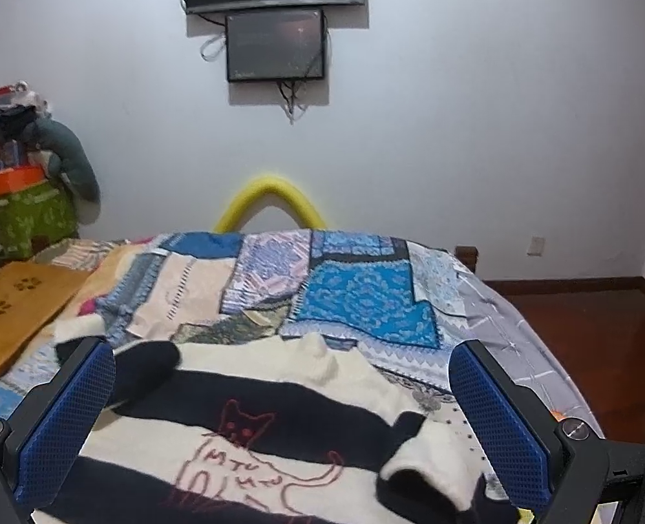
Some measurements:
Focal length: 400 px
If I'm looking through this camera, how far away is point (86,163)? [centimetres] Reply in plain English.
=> 155.7 centimeters, roughly.
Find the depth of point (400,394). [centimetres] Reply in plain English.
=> The camera is 47.3 centimeters from point (400,394).
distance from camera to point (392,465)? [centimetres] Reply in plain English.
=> Roughly 30.9 centimeters from the viewpoint.
